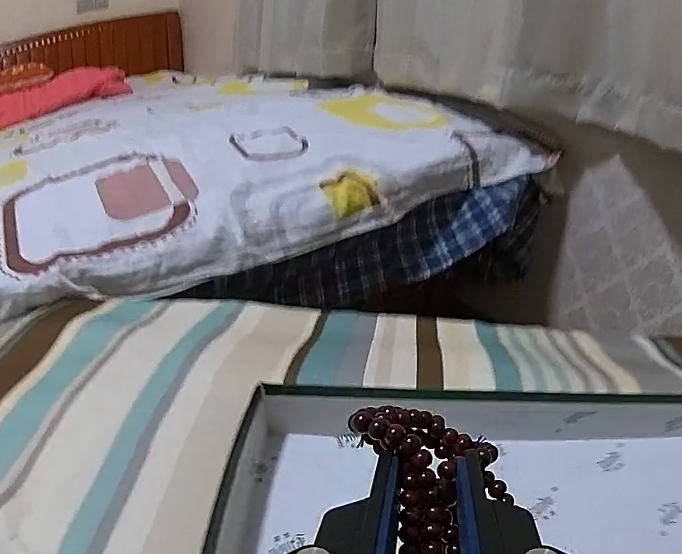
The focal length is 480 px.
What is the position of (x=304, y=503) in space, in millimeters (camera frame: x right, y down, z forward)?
(-21, 108, 215)

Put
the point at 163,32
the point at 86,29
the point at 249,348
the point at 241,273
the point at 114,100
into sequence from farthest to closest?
the point at 163,32 > the point at 86,29 > the point at 114,100 > the point at 241,273 > the point at 249,348

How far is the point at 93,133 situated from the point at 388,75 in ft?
2.198

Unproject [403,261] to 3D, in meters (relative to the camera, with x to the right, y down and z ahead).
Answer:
(0.097, -0.024, 0.745)

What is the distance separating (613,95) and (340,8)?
0.700 metres

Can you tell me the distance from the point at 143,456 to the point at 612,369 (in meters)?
0.320

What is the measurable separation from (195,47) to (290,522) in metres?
2.490

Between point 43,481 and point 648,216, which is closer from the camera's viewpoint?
point 43,481

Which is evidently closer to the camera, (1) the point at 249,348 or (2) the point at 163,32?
(1) the point at 249,348

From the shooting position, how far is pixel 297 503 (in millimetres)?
215

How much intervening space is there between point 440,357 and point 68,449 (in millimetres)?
250

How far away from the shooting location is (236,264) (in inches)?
21.89

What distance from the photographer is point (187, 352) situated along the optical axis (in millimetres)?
325

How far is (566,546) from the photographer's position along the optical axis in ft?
0.594

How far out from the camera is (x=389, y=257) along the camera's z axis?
0.734 meters

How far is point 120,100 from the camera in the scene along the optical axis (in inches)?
58.55

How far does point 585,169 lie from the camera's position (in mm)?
813

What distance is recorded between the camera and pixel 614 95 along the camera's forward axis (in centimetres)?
69.5

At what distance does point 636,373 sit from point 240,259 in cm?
43.4

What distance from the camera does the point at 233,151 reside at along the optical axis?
68.4cm

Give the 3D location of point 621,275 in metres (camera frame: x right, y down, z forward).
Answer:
(0.534, -0.018, 0.813)

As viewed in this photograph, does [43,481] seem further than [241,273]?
No

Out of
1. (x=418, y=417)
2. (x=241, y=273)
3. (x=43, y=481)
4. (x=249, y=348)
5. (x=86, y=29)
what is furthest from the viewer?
(x=86, y=29)
